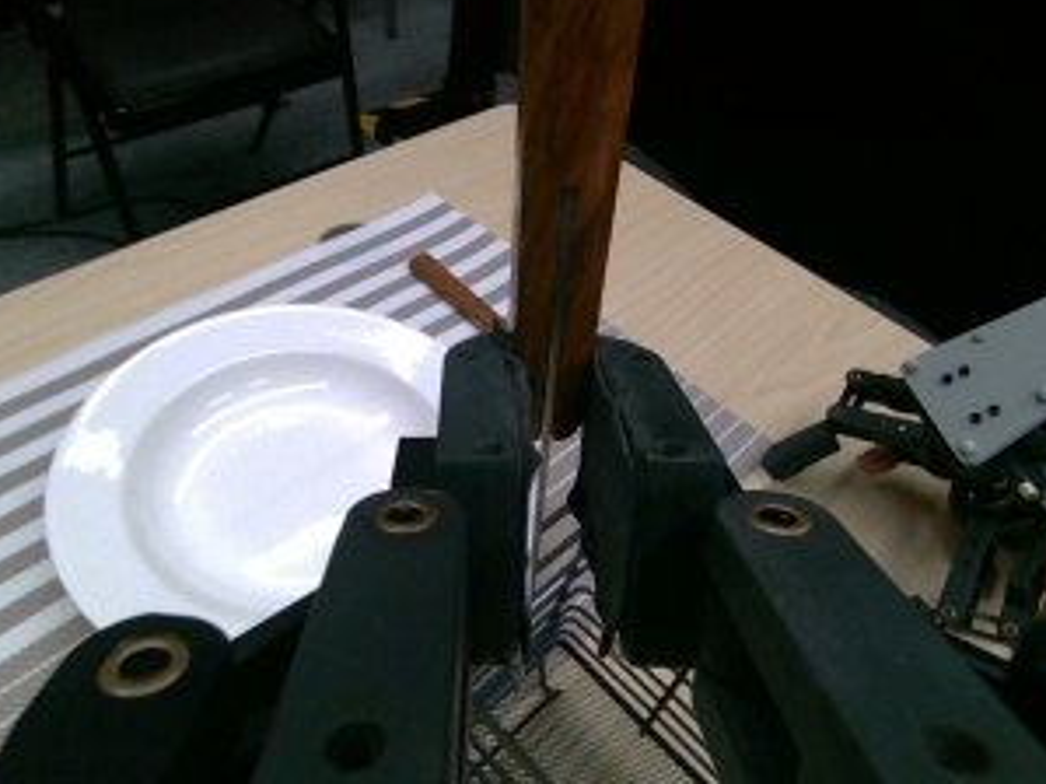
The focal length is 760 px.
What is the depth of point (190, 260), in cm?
49.0
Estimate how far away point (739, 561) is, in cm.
6.7
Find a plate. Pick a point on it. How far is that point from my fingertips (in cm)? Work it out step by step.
Where the fingertips would meet: at (551, 414), depth ~ 11.4 cm
Plate: at (225, 446), depth ~ 38.1 cm
Ahead = object depth - fingertip depth = 38.1 - 11.4 = 26.7 cm
Right of the fingertips ~ -14.1 cm
Down from the fingertips ~ 3.4 cm
Total distance = sqrt(ahead**2 + right**2 + down**2) = sqrt(26.7**2 + (-14.1)**2 + 3.4**2) = 30.4 cm
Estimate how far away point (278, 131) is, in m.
1.740
